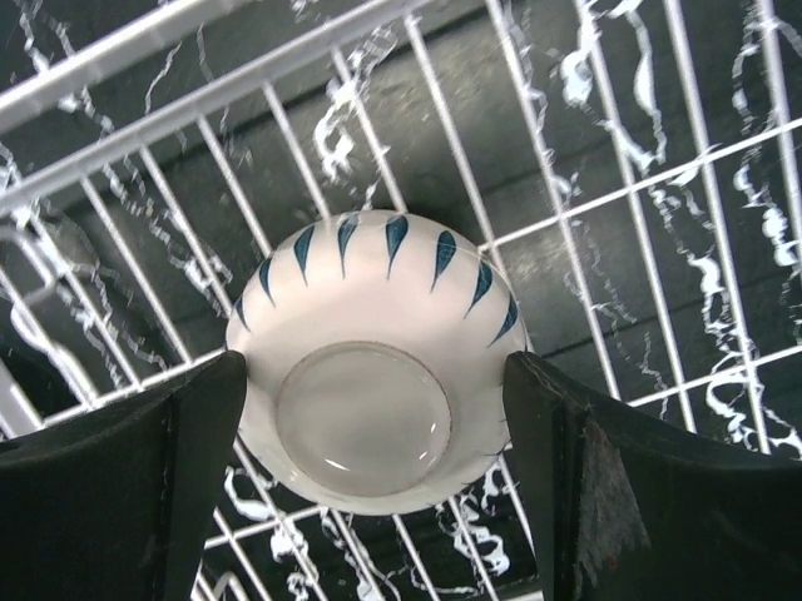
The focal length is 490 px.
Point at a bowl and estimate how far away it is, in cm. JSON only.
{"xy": [374, 328], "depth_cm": 13.7}
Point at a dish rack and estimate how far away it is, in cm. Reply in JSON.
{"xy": [63, 84], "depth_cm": 11.5}
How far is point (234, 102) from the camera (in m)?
0.212
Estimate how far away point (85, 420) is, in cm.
8.9
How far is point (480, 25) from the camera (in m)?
0.199
